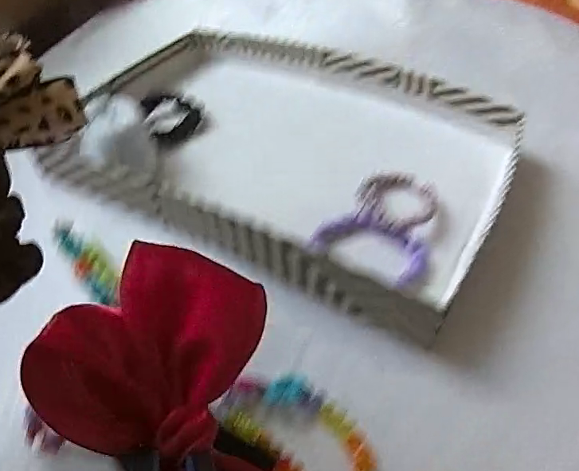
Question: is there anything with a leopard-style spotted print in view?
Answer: yes, there's a spotted piece at the left edge.

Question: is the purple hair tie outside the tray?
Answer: no, it's inside

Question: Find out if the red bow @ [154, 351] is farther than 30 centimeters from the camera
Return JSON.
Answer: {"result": false}

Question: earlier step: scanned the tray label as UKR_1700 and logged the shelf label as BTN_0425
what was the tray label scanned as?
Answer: the tray label was scanned as UKR_1700.

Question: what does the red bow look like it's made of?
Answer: fabric

